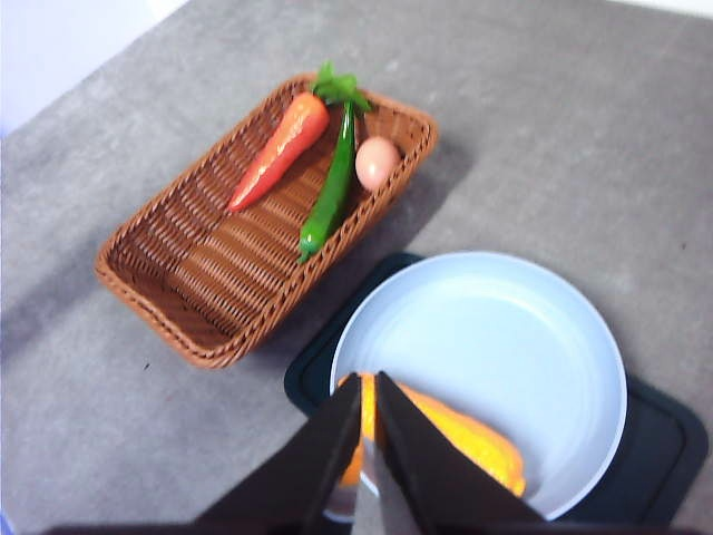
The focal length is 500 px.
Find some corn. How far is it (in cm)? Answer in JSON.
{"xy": [468, 440], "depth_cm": 31.2}
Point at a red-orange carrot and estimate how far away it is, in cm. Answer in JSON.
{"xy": [280, 151], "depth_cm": 49.9}
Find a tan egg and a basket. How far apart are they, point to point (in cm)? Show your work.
Tan egg: pixel (378, 164), depth ≈ 46.2 cm
Basket: pixel (213, 269), depth ≈ 48.6 cm
Difference in the image plane ≈ 18.6 cm
Depth difference = 48.6 - 46.2 = 2.4 cm
Straight-line distance = sqrt(difference in the image plane^2 + depth difference^2) = sqrt(18.6^2 + 2.4^2) = 18.8 cm
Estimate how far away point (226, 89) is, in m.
0.669
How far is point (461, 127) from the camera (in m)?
0.535
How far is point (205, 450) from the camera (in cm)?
39.4
